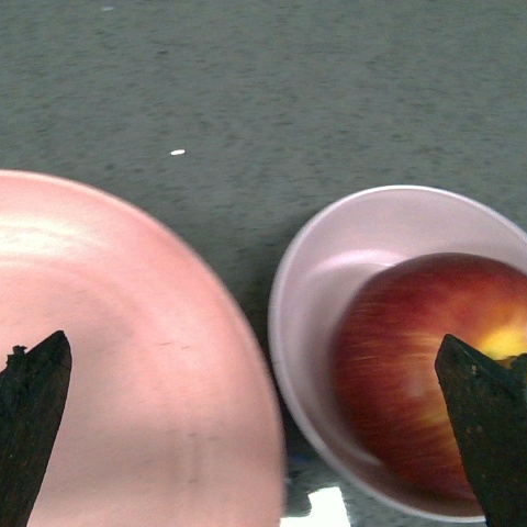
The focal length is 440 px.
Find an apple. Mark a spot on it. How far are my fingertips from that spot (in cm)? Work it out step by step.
Where the fingertips would meet: at (253, 349), depth ≈ 10.2 cm
Apple: at (477, 299), depth ≈ 13.3 cm
Ahead = object depth - fingertip depth = 13.3 - 10.2 = 3.1 cm
Right of the fingertips ≈ 7.2 cm
Down from the fingertips ≈ -0.9 cm
Total distance = √(ahead² + right² + down²) = √(3.1² + 7.2² + (-0.9)²) = 7.9 cm
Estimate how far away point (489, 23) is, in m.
0.29
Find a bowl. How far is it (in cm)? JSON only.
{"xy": [379, 227], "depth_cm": 19.5}
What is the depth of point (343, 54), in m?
0.27
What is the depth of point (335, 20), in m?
0.28
